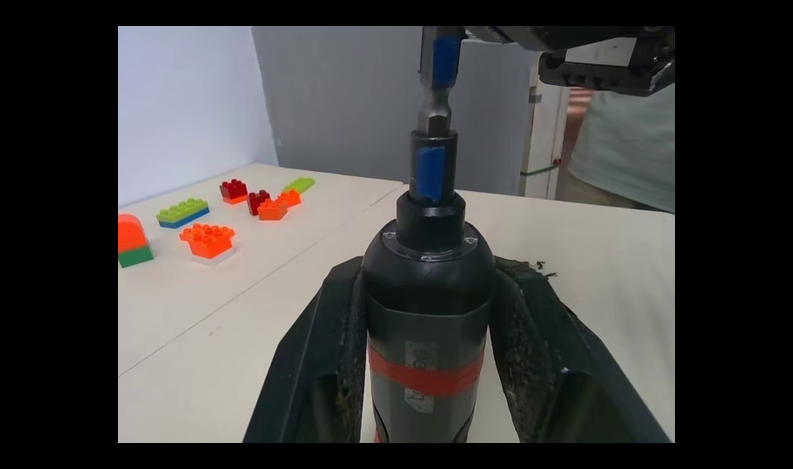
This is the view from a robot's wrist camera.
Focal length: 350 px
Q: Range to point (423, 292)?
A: 7.4cm.
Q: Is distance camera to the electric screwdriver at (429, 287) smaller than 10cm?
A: Yes.
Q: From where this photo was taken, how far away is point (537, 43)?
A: 7.3cm.
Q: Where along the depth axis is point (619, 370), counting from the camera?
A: 6.2cm.
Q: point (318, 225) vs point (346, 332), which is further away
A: Point (318, 225).
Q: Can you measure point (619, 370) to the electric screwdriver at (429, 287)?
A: 3.8cm.
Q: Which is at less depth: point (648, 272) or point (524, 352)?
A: Point (524, 352).
